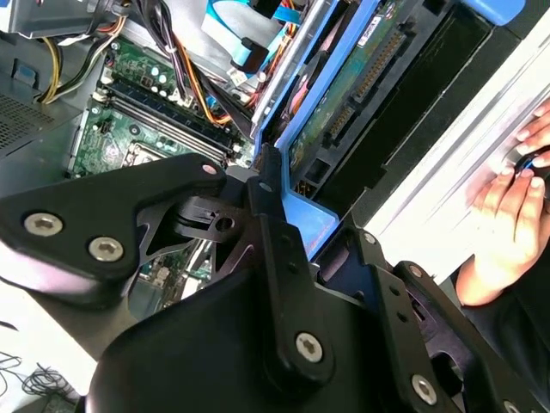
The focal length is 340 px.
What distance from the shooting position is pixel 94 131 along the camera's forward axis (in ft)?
1.218

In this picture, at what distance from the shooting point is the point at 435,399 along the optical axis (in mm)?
68

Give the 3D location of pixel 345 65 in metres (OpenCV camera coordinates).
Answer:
(0.027, -0.052, 0.127)

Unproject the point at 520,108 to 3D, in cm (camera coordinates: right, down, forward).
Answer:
(27.4, -10.6, 37.4)

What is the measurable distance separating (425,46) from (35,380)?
236.7cm

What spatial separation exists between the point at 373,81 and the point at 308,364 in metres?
0.096

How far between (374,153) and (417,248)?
390 mm

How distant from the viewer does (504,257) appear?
1.362ft

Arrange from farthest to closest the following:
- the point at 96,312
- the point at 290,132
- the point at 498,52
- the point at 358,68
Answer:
1. the point at 498,52
2. the point at 290,132
3. the point at 358,68
4. the point at 96,312

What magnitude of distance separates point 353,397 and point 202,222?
0.064 meters

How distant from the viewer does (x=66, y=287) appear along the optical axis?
2.44 inches

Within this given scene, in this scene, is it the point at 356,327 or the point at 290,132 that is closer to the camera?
the point at 356,327

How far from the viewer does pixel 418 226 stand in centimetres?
45.6

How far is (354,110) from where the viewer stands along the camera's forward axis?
4.85 inches

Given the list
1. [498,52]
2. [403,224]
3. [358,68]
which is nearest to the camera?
[358,68]

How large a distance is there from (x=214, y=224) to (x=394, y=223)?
0.390m

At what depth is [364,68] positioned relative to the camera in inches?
4.60

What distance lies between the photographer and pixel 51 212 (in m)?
0.067

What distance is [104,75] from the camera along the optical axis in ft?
1.090

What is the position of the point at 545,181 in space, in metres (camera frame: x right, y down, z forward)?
(0.292, -0.025, 0.363)

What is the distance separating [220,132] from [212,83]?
0.231ft

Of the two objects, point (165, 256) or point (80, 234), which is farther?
point (165, 256)

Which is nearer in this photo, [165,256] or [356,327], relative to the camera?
[356,327]
